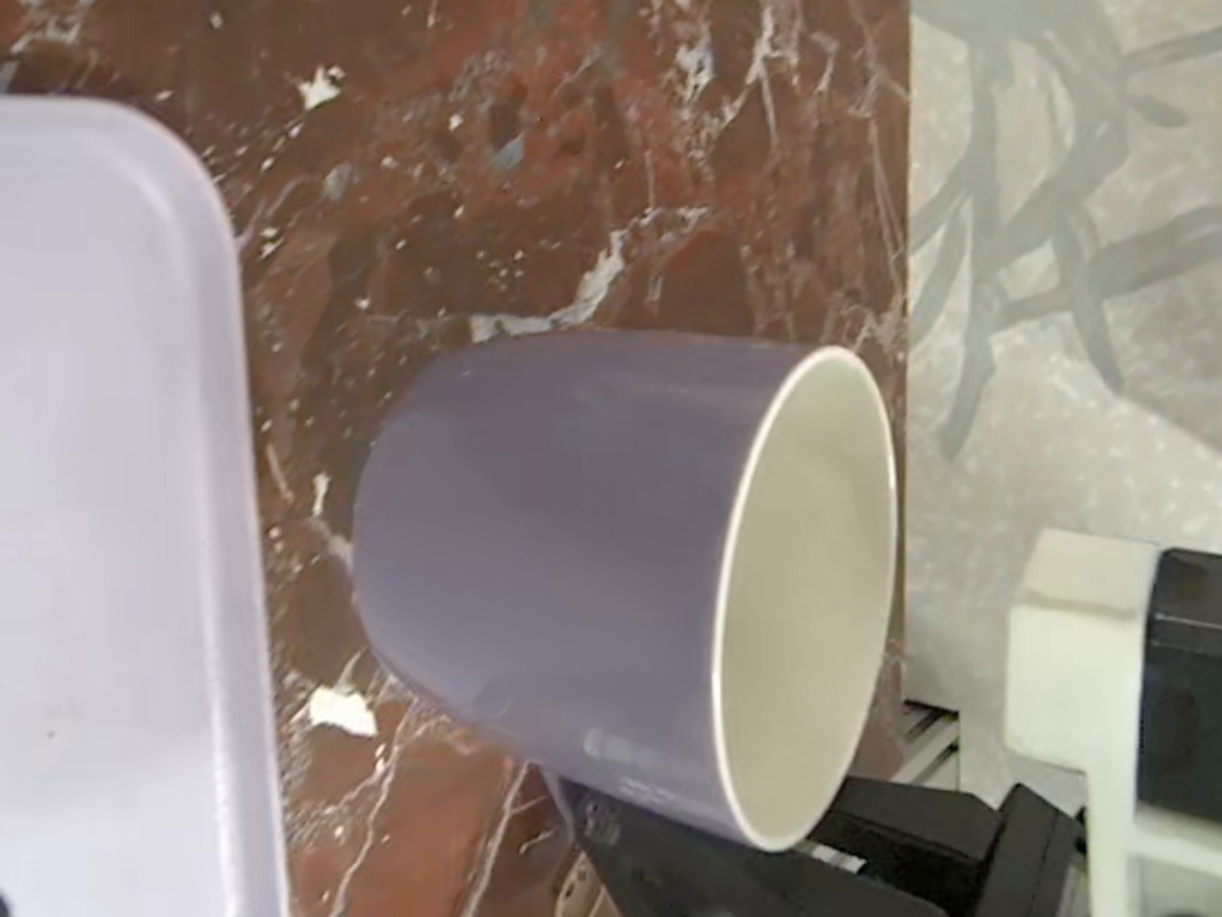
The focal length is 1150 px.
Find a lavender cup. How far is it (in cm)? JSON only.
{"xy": [630, 497], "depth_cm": 19.9}
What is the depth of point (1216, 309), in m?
0.606
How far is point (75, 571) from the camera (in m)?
0.251
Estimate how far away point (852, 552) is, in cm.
25.6
